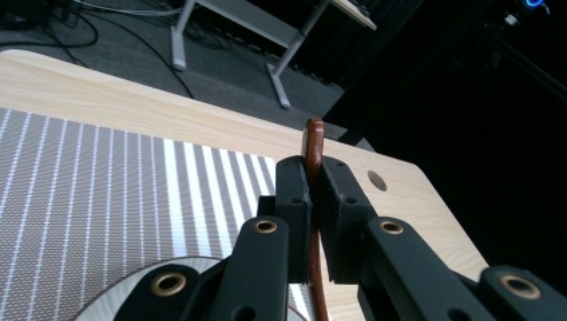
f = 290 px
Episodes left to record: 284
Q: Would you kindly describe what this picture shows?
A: A black robotic gripper holds a thin, reddish-brown object upright over a light wooden table with a striped placemat and part of a round, pale dish.
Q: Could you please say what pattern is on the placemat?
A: Grey and white stripes
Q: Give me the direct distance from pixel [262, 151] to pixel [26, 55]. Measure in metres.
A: 0.28 m
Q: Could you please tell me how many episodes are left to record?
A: 284 episodes
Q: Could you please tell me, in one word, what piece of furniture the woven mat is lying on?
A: Table
